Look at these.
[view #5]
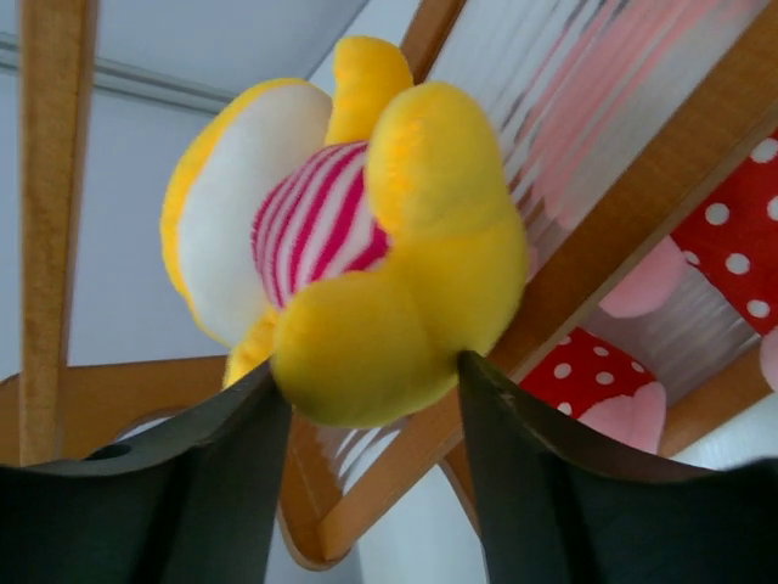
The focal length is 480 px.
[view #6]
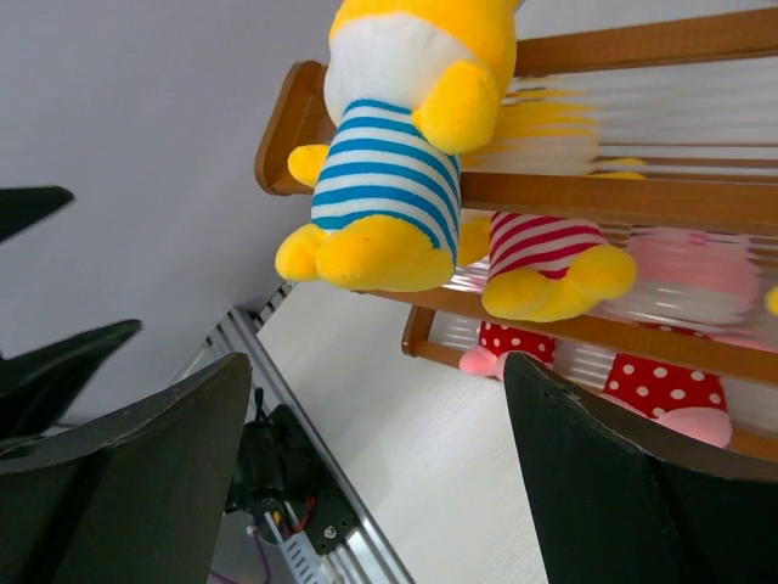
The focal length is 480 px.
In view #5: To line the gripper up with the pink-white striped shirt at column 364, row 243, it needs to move 0.3cm left.
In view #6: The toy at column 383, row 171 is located 10.2cm from the end effector's fingertips.
